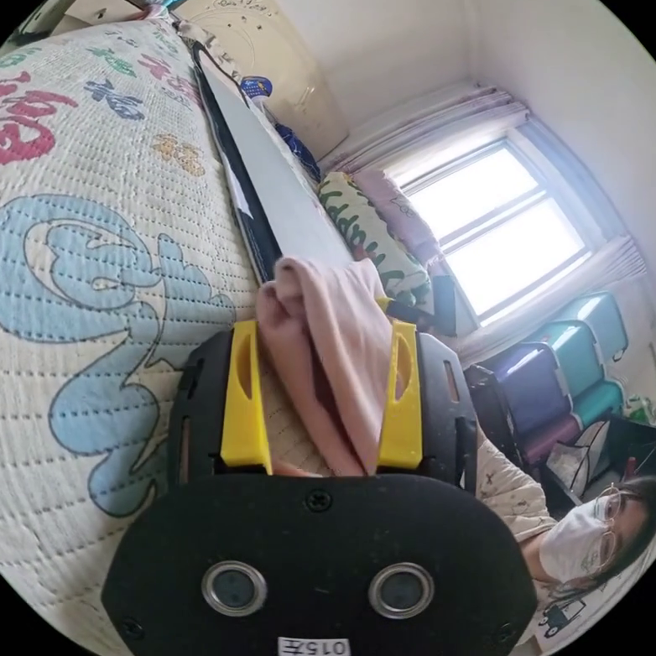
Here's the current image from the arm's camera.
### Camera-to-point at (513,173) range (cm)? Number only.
189

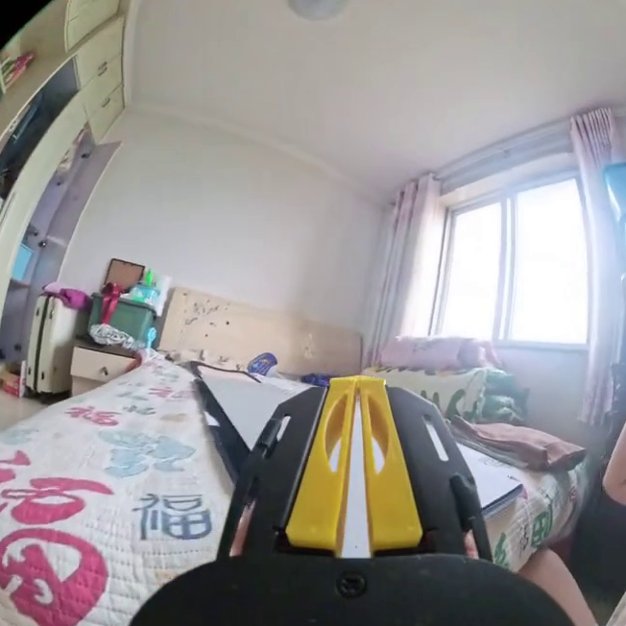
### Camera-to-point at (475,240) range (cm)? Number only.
268

